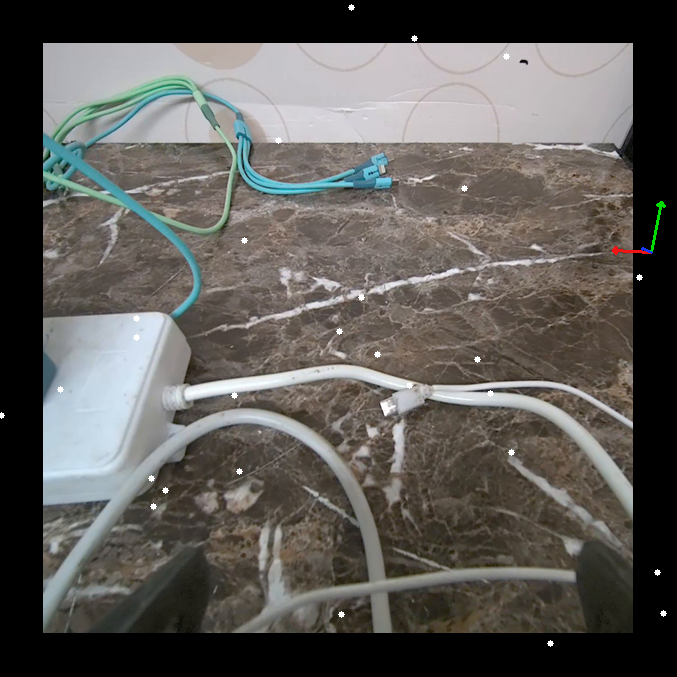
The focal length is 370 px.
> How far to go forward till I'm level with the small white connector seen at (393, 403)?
97mm
